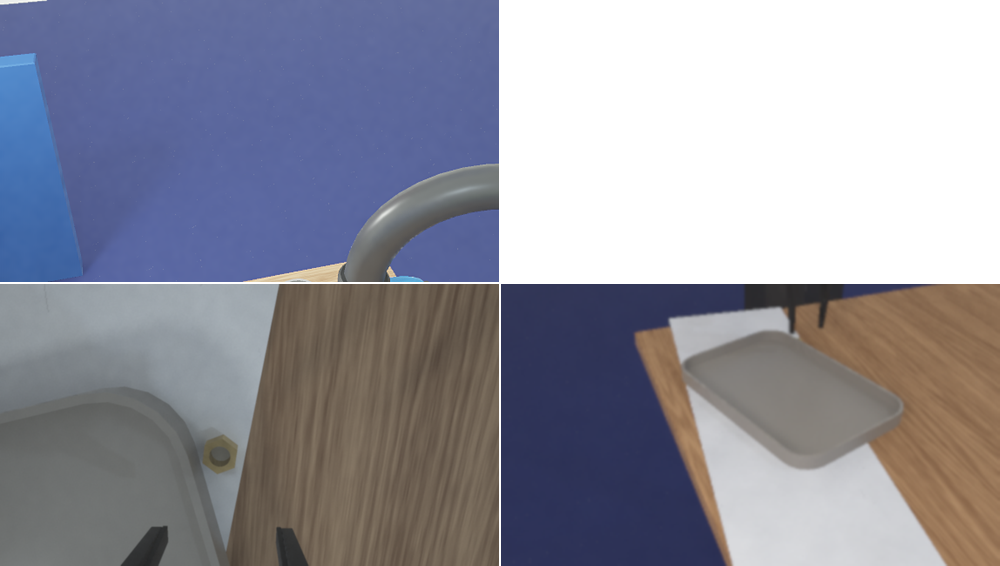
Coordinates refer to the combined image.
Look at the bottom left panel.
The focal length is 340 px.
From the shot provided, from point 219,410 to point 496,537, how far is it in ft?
0.55

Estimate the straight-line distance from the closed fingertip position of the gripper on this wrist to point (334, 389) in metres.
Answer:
0.09

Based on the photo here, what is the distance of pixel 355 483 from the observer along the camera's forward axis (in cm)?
18.0

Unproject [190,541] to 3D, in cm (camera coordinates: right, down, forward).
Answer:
(-3.2, 6.2, 18.2)

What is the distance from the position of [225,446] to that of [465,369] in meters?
0.12

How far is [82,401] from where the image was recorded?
0.480ft

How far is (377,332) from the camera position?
162 mm

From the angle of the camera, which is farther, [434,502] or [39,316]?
[434,502]

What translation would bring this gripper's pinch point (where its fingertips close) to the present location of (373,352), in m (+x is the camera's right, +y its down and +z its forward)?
(0.072, -0.081, 0.021)

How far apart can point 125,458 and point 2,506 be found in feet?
0.24

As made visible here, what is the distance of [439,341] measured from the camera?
0.533 feet

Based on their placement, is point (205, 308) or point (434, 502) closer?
point (205, 308)

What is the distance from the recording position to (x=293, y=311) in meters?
0.16

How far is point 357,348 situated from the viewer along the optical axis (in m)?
0.16

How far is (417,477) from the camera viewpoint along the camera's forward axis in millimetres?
179

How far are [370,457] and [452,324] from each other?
7.5 cm

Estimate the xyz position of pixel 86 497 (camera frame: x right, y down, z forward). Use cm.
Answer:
(-8.5, 3.7, 17.6)

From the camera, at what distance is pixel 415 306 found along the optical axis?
15.9cm

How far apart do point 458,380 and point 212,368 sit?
0.398 ft

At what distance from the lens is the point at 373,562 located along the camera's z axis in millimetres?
191

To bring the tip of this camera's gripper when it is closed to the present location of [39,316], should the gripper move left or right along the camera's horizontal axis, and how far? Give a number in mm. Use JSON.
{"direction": "left", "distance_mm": 87}

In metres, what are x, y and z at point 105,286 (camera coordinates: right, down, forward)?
(-0.065, -0.064, 0.155)

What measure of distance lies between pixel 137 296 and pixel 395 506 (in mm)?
168
